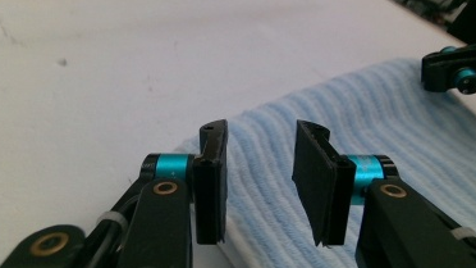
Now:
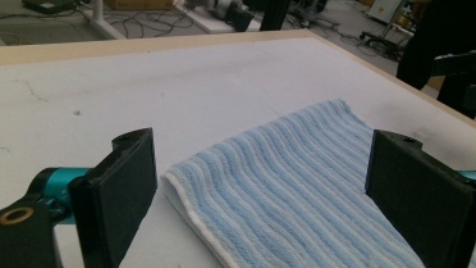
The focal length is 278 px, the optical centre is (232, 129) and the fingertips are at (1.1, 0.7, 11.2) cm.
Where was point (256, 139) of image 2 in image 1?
[302, 104]
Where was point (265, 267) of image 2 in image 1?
out of view
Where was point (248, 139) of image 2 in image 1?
[292, 104]
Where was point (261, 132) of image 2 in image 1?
[308, 96]
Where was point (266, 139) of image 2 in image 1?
[316, 105]
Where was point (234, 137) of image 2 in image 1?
[272, 103]
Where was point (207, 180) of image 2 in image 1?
[238, 155]
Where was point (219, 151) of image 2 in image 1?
[253, 121]
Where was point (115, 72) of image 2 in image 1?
[116, 12]
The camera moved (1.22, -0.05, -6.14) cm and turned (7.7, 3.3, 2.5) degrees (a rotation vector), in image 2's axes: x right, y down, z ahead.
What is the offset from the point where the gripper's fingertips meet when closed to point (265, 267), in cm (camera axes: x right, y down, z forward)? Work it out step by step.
Match in image 1: out of view, so can't triangulate
Estimated depth ≈ 17.4 cm
Right of the camera = (x - centre x) * depth / focal length = (265 - 232) * 17.4 / 278 = 2.1 cm
Down from the camera = (y - centre y) * depth / focal length = (267 - 129) * 17.4 / 278 = 8.6 cm
Offset = (right, down, depth) - fingertips = (2.1, 8.6, 17.4) - (1.1, 0.7, 11.2) = (1.0, 7.9, 6.2) cm
Between the fingers? no
